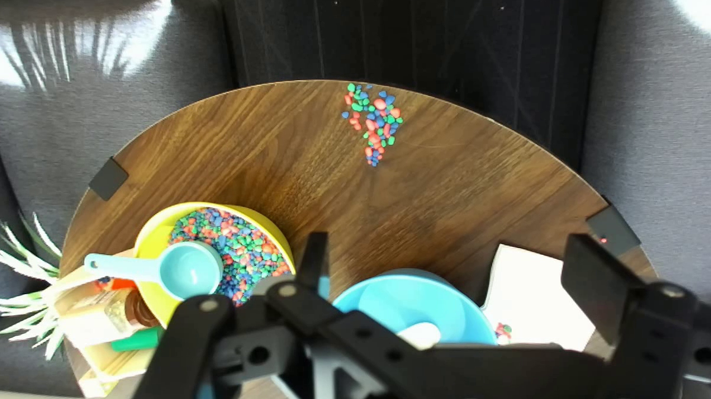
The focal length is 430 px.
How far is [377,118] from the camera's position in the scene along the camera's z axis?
41.0 centimetres

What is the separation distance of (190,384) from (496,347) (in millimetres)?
64

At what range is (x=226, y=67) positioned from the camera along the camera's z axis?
1.385 meters

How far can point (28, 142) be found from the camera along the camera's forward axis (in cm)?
130.5

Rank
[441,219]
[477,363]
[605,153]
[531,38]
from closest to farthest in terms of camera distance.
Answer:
1. [477,363]
2. [441,219]
3. [605,153]
4. [531,38]

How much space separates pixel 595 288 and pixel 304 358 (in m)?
0.094

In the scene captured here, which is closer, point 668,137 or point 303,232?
point 303,232

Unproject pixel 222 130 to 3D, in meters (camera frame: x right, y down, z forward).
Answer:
(-0.137, -0.071, 0.449)

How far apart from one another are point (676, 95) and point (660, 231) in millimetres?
316

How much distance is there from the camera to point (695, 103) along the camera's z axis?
89.7 cm

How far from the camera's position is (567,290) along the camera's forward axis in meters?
0.155

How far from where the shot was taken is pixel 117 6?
1155mm

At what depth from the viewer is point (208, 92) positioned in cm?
128.6

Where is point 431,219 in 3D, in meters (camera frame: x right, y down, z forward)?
(0.077, 0.021, 0.438)

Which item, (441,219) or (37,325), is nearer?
(441,219)

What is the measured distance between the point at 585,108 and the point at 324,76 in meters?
0.807

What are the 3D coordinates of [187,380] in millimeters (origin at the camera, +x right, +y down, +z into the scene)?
(-32, 35, 84)

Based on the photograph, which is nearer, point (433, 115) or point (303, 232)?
point (433, 115)

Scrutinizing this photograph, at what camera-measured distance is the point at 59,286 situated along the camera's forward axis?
1.596ft

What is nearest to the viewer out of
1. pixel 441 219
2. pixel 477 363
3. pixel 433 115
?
pixel 477 363

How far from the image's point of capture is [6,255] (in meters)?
1.362

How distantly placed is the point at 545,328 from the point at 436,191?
189 millimetres

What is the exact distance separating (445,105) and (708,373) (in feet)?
1.024
